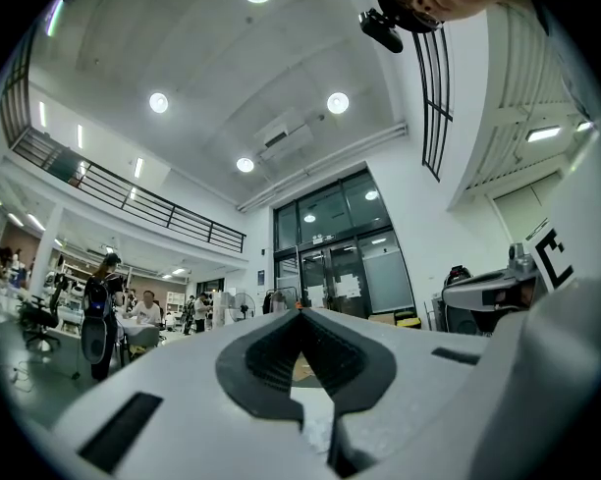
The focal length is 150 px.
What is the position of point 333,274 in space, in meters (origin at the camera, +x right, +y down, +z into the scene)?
(0.864, 0.906, 3.817)

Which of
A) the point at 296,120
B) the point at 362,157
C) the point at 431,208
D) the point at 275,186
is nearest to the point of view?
the point at 431,208

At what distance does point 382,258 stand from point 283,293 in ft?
9.15

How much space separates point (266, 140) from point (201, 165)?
2564 mm

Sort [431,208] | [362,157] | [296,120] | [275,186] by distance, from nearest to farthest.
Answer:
1. [431,208]
2. [296,120]
3. [362,157]
4. [275,186]

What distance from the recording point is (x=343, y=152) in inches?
153.69

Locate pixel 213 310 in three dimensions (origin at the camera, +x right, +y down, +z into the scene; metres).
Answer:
(-2.748, 2.279, 4.093)

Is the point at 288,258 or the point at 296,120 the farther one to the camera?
the point at 288,258

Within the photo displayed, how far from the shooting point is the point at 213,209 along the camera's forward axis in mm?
4596

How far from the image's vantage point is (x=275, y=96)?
9.795 feet

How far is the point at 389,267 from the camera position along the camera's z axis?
318.7 centimetres

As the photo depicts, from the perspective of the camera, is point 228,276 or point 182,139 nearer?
point 182,139

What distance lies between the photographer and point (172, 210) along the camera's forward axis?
3390mm

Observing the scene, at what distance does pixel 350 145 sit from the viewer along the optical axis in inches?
147.61

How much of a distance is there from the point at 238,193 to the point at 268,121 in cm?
291.5

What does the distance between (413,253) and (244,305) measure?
4350mm

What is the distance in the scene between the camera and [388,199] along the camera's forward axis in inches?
130.91

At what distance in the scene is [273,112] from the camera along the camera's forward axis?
132.70 inches

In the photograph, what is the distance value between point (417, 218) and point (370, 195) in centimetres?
144.9

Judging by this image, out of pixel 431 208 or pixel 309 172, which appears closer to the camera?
pixel 431 208

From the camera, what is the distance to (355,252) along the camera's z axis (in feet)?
12.17

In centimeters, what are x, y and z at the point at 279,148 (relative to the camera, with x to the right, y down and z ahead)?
(-61.6, -269.9, 392.8)

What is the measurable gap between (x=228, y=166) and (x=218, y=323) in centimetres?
539.6
